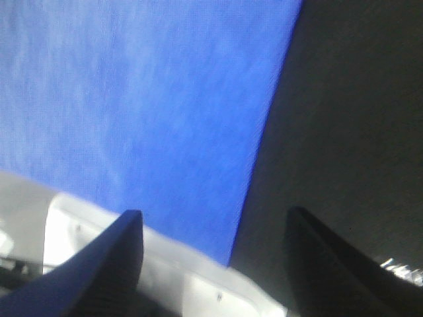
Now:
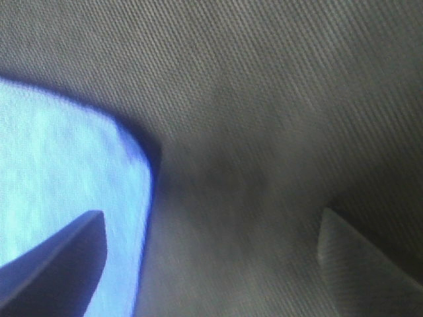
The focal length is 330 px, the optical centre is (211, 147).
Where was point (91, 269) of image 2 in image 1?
on the gripper
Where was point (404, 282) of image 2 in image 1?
on the gripper
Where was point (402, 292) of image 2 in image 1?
on the gripper
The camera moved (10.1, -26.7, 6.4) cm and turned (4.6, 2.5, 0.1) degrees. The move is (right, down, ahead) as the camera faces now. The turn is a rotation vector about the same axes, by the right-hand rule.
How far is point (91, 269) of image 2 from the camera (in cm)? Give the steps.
Match in image 1: it moves with the camera, so can't triangulate
Estimated depth ≈ 10.6 cm
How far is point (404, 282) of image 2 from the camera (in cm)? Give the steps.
Match in image 1: it moves with the camera, so can't triangulate
Estimated depth ≈ 7.3 cm
